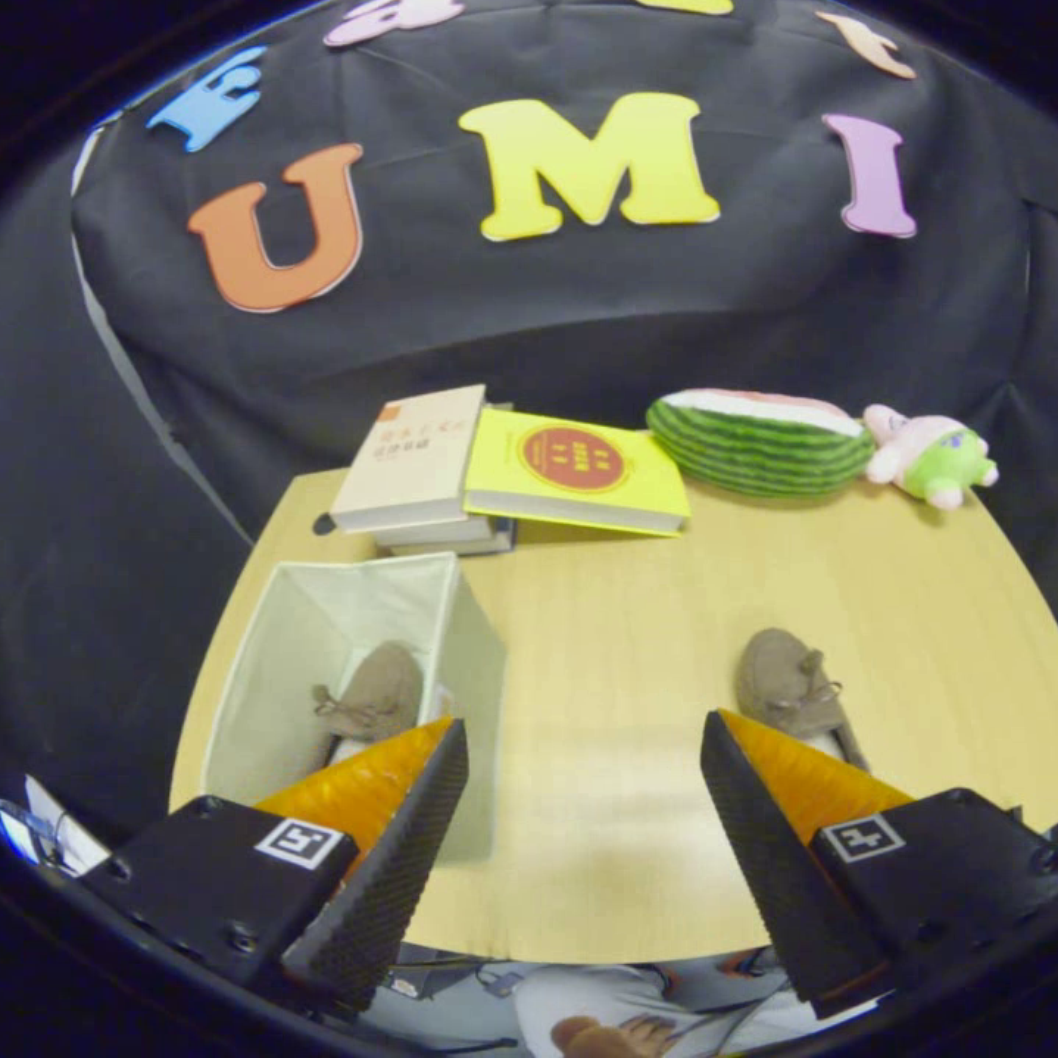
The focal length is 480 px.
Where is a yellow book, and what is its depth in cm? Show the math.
Location: (561, 471)
Edge pixels: (470, 459), (682, 484)
Apparent size = sqrt((682 - 470)^2 + (484 - 459)^2) = 213 px
Physical size ≈ 25.9 cm
Distance from the camera = focal length * physical size / apparent size = 480 * 25.9 / 213 = 58.4 cm
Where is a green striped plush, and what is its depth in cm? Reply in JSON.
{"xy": [758, 456], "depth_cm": 53.4}
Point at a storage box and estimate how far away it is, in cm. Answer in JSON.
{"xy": [333, 611], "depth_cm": 43.5}
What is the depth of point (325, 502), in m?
0.721
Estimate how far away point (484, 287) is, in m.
0.622
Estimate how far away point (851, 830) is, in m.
0.066
